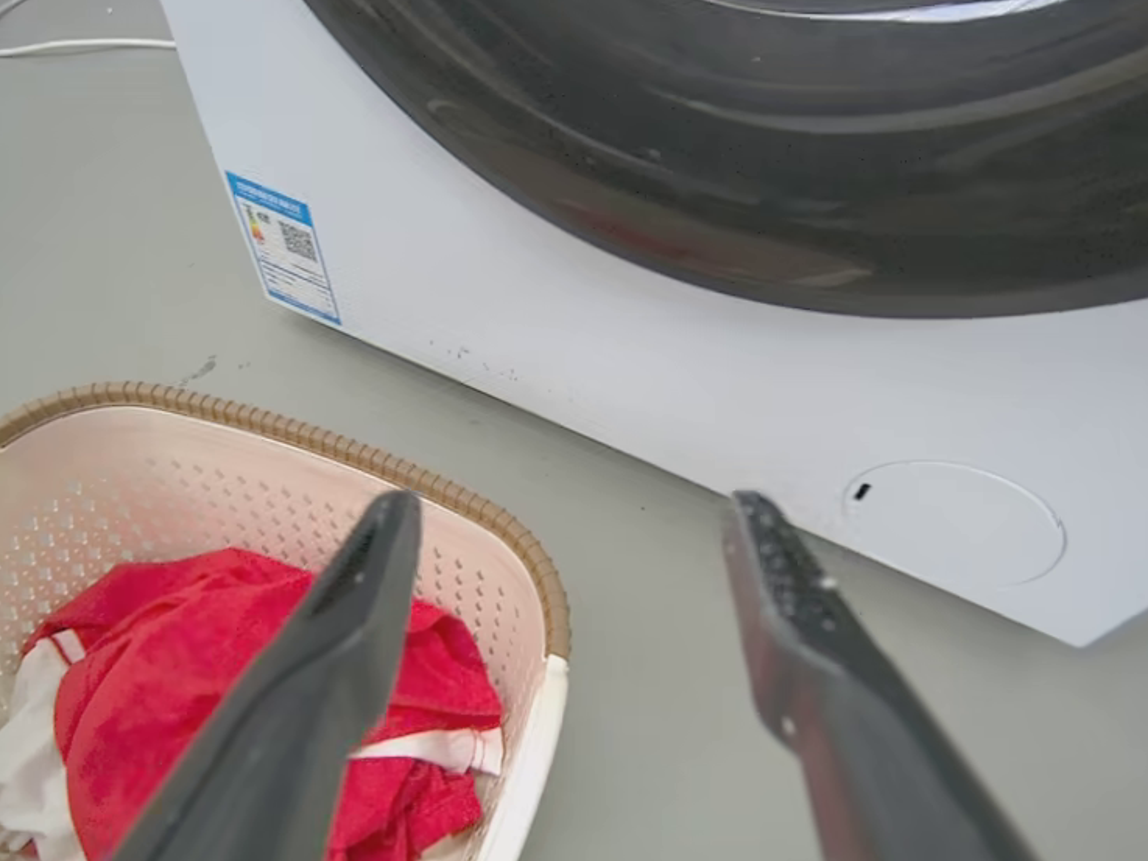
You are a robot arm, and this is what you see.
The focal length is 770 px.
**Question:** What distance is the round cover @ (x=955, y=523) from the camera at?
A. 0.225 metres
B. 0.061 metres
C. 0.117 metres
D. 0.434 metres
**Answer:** D

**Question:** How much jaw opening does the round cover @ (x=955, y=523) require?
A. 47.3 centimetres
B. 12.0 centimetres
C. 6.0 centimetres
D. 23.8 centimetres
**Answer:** B

